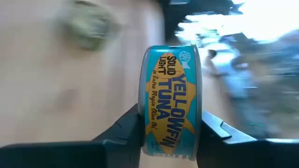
The depth at the blue yellowfin tuna can at column 170, row 99 is 7.7 centimeters.
The real width of the blue yellowfin tuna can at column 170, row 99 is roughly 3.2 centimeters.
Based on the photo, the length of the blue yellowfin tuna can at column 170, row 99 is estimated at 6.4 centimeters.
